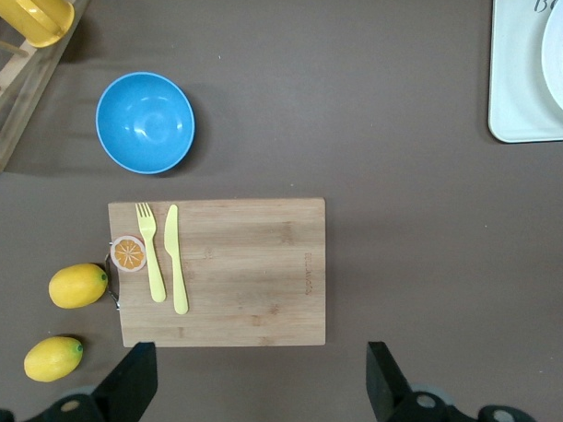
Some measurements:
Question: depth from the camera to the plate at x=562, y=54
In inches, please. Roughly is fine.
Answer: 20 inches.

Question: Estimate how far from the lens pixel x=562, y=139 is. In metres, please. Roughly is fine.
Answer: It's roughly 0.52 metres from the lens.

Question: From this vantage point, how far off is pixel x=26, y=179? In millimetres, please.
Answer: Somewhere near 552 millimetres.

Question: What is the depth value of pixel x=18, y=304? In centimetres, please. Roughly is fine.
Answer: The depth is 58 centimetres.

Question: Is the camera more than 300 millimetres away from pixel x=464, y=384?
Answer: Yes.

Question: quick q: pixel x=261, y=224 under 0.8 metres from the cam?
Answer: Yes.

